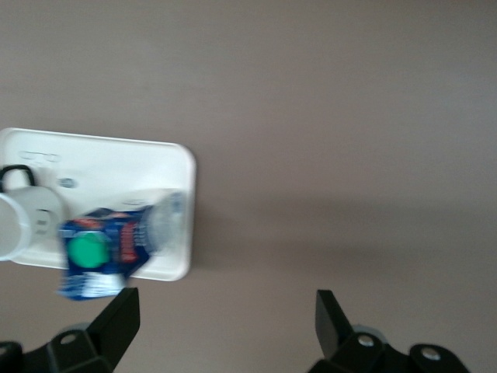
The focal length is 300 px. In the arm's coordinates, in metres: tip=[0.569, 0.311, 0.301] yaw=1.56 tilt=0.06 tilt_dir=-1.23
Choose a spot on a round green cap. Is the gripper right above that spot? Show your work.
Round green cap: pixel (87, 249)
Going straight down, the gripper lands at: (253, 199)
Error right in the picture ≈ -0.144 m
Error up in the picture ≈ -0.010 m
Picture right, in the arm's axes = (cos(yaw), sin(yaw)) = (cos(1.56), sin(1.56)) = (0.011, 1.000)
Picture up, in the arm's axes = (-sin(yaw), cos(yaw)) = (-1.000, 0.011)
Move = error right × picture right + error up × picture up = -0.144 × (0.011, 1.000) + (-0.010) × (-1.000, 0.011) = (0.008, -0.144) m
Target = tip + move = (0.569, 0.311) + (0.008, -0.144) = (0.577, 0.167) m
Length of the move = √(0.008² + (-0.144)²) = 0.144 m
Lined up (within 0.02 m)? 0.144 ≥ 0.02, so no
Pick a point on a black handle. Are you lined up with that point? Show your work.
Black handle: pixel (23, 167)
Going straight down, the gripper lands at: (253, 199)
Error right in the picture ≈ -0.343 m
Error up in the picture ≈ 0.054 m
Picture right, in the arm's axes = (cos(yaw), sin(yaw)) = (cos(1.56), sin(1.56)) = (0.011, 1.000)
Picture up, in the arm's axes = (-sin(yaw), cos(yaw)) = (-1.000, 0.011)
Move = error right × picture right + error up × picture up = -0.343 × (0.011, 1.000) + 0.054 × (-1.000, 0.011) = (-0.058, -0.342) m
Target = tip + move = (0.569, 0.311) + (-0.058, -0.342) = (0.511, -0.031) m
Length of the move = √((-0.058)² + (-0.342)²) = 0.347 m
Lined up (within 0.02 m)? 0.347 ≥ 0.02, so no
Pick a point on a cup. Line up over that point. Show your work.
Cup: pixel (32, 210)
Going straight down, the gripper lands at: (253, 199)
Error right in the picture ≈ -0.301 m
Error up in the picture ≈ -0.002 m
Picture right, in the arm's axes = (cos(yaw), sin(yaw)) = (cos(1.56), sin(1.56)) = (0.011, 1.000)
Picture up, in the arm's axes = (-sin(yaw), cos(yaw)) = (-1.000, 0.011)
Move = error right × picture right + error up × picture up = -0.301 × (0.011, 1.000) + (-0.002) × (-1.000, 0.011) = (-0.001, -0.301) m
Target = tip + move = (0.569, 0.311) + (-0.001, -0.301) = (0.568, 0.010) m
Length of the move = √((-0.001)² + (-0.301)²) = 0.301 m
Lined up to begin with (within 0.02 m)? 0.301 ≥ 0.02, so no
